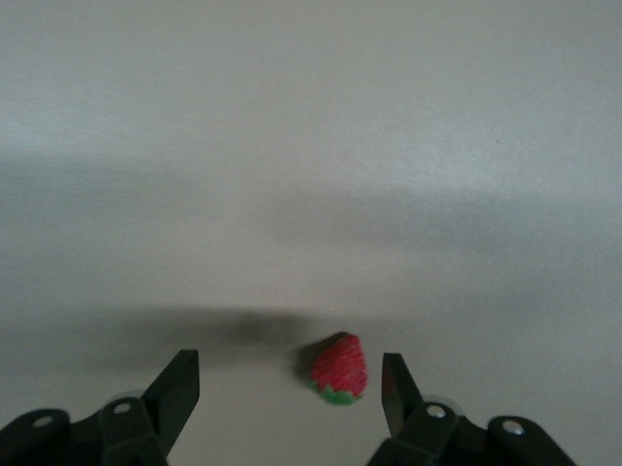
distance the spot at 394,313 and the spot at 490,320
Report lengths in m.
0.061 meters
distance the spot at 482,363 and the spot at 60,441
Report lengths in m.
0.216 meters
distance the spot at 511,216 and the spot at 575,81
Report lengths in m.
0.082 meters
